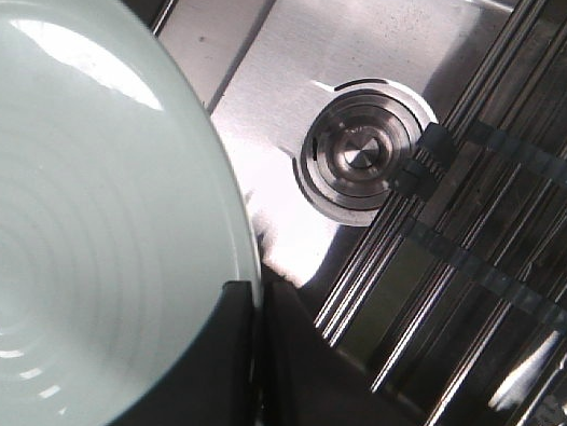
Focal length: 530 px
Query: Camera distance of the plate seen at (57, 216)? In cm, please. Number only.
Result: 16.4
Query: Camera distance of point (185, 37)? In cm, please. Number only.
Result: 57.6
Query: Camera distance of point (295, 280)? In cm, please. Number only.
Result: 50.7
Query: Camera distance of point (93, 186)? In cm, please. Number only.
Result: 15.9
Query: Camera distance of point (525, 37)? In cm, please. Number only.
Result: 29.2
Query: Camera distance of point (534, 13)? In cm, please. Number only.
Result: 28.6
Query: Could you estimate how far point (5, 394) is from the camera? In cm, please. Number only.
Result: 17.3
Query: How far into the scene is point (271, 210), counting from the camera? In cm, please. Number only.
Result: 52.3
